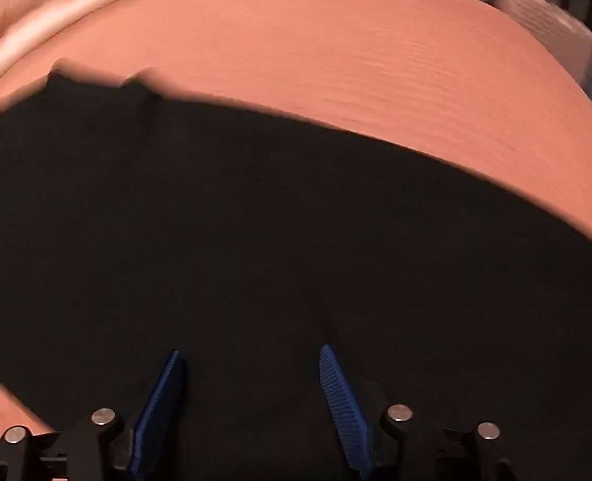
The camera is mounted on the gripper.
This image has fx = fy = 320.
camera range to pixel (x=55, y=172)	146 mm
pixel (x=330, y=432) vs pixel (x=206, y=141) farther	pixel (x=206, y=141)
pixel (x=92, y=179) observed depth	143 mm
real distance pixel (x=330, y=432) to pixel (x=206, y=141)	146 mm
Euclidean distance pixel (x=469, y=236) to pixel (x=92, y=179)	195 mm
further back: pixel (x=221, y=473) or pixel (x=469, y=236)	pixel (x=469, y=236)
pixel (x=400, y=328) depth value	118 mm
